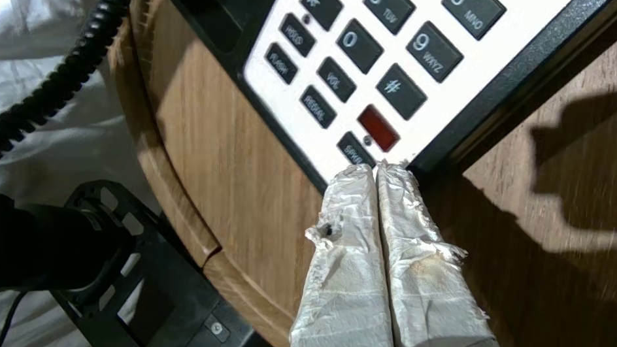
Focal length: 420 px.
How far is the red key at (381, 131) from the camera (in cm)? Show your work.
Real size ≈ 1.5 cm
Endpoints: (364, 110), (393, 146)
Size in pixels = √((393 − 364)² + (146 − 110)²) = 46 px
Distance from the camera = focal length × real size / size in pixels = 420 × 1.5 / 46 = 13.7 cm
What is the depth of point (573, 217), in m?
0.14
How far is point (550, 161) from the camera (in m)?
0.15
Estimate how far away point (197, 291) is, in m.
0.44
